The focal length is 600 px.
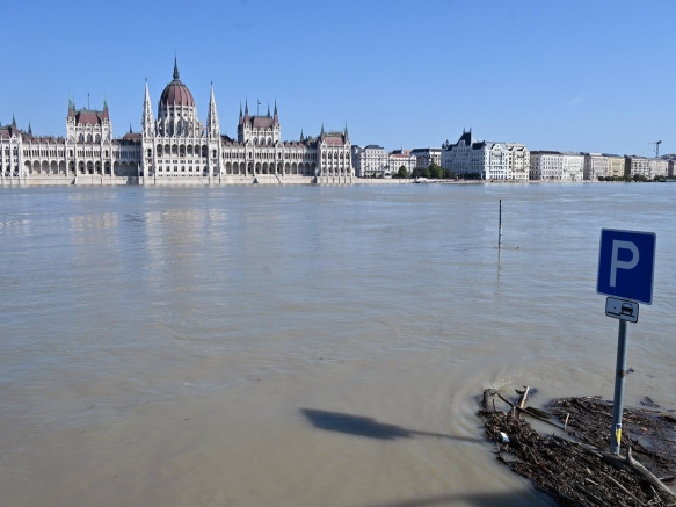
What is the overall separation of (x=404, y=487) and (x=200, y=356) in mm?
3769

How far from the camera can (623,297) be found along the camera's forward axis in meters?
4.40

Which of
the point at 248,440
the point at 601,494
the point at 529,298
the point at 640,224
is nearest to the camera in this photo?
the point at 601,494

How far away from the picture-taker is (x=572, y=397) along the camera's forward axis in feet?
20.0

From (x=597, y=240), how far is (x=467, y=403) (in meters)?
17.4

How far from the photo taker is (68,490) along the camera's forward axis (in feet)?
14.5

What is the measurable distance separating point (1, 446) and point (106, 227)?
23.2 meters

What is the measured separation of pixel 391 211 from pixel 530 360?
109 ft

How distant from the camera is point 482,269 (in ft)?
47.8

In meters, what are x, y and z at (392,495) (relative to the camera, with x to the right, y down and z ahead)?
(0.40, 1.77, 4.39)

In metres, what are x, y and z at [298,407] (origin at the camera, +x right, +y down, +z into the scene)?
(-0.39, 1.51, 5.91)

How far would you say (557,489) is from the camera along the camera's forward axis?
4401mm

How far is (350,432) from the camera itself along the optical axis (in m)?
5.37

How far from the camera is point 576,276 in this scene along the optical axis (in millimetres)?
13479

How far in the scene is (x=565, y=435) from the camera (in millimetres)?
5209

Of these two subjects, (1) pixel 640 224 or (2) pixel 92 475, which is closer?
(2) pixel 92 475

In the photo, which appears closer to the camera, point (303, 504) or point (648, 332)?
point (303, 504)

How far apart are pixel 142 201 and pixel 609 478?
5434 centimetres

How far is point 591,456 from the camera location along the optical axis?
4725 millimetres

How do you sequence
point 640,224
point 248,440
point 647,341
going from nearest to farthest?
point 248,440
point 647,341
point 640,224

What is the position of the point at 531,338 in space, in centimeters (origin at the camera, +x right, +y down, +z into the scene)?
(269, 117, 835)

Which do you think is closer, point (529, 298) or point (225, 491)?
point (225, 491)

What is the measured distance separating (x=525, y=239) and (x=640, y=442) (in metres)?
17.4
